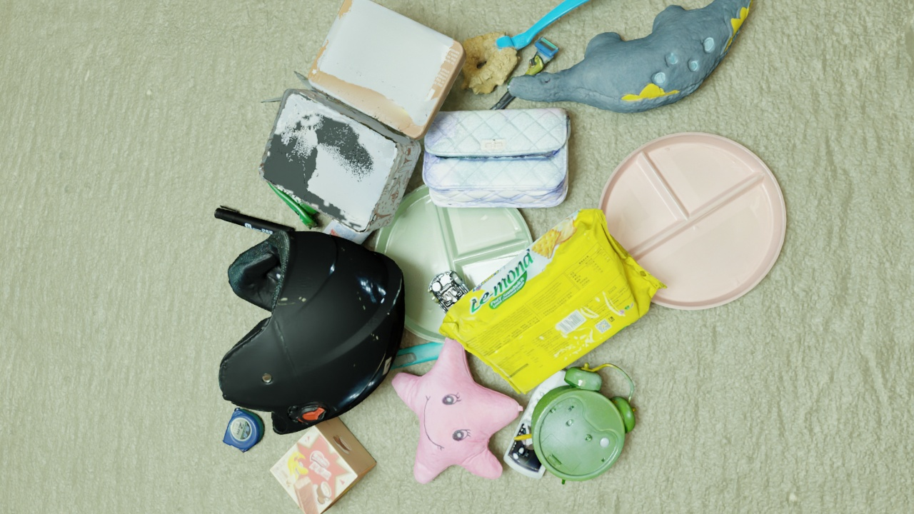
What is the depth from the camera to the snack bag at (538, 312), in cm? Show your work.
Edges: (443, 336), (603, 213)
Physical span across the view ≈ 24.9 cm
Span in the image = √((603 - 443)² + (336 - 213)²) = 202 px
Focal length ≈ 660 px
Distance from the camera = focal length · physical span / span in the image = 660 · 24.9 / 202 = 81.4 cm
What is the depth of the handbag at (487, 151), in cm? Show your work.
Edges: (423, 157), (568, 157)
Physical span across the view ≈ 19.3 cm
Span in the image = 568 - 423 = 145 px
Distance from the camera = focal length · physical span / span in the image = 660 · 19.3 / 145 = 87.8 cm
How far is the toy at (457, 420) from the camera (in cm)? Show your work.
Edges: (447, 338), (447, 468)
Physical span across the view ≈ 17.4 cm
Span in the image = 468 - 338 = 130 px
Distance from the camera = focal length · physical span / span in the image = 660 · 17.4 / 130 = 88.3 cm
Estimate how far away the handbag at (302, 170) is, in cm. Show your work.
Edges: (283, 130), (366, 174)
Physical span across the view ≈ 13.5 cm
Span in the image = √((366 - 283)² + (174 - 130)²) = 94 px
Distance from the camera = focal length · physical span / span in the image = 660 · 13.5 / 94 = 94.8 cm
